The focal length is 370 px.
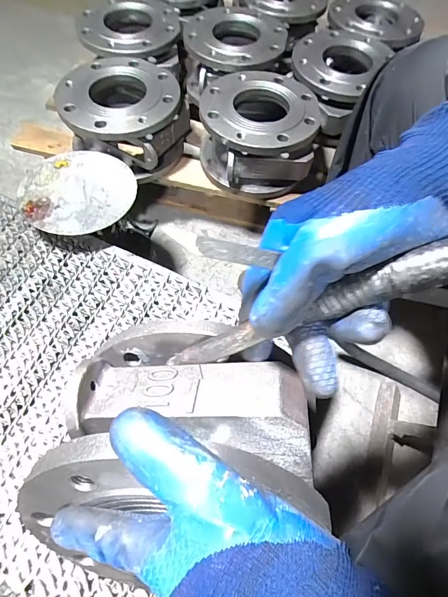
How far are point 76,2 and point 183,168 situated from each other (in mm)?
1086

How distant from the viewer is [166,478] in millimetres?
166

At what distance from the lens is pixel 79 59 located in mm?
995

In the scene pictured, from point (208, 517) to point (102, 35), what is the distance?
0.829 meters

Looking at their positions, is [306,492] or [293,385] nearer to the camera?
[306,492]

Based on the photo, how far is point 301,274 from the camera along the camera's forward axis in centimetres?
17.7

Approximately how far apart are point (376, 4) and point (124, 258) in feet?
3.010

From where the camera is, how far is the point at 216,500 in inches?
6.34

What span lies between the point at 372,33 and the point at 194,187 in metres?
0.542

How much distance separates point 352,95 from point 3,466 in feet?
2.668

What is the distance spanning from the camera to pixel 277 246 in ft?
0.692

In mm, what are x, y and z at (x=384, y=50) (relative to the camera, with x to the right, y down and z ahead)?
(346, -536, 789)

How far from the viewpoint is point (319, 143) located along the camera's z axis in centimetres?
77.8

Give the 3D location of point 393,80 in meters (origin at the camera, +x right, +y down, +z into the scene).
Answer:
(0.171, -0.221, 0.370)

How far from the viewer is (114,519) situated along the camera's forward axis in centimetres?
19.7

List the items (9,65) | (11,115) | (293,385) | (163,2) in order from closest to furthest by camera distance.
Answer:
(293,385)
(163,2)
(11,115)
(9,65)

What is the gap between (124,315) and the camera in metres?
0.493

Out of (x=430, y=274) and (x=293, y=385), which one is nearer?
(x=430, y=274)

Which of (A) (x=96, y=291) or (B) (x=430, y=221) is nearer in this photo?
(B) (x=430, y=221)

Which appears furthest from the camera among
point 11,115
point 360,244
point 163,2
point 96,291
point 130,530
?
point 11,115

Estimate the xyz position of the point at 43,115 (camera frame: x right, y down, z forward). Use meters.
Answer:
(-0.454, -0.461, 0.921)

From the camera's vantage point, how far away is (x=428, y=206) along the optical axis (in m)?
0.166

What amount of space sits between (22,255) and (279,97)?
53.0 cm
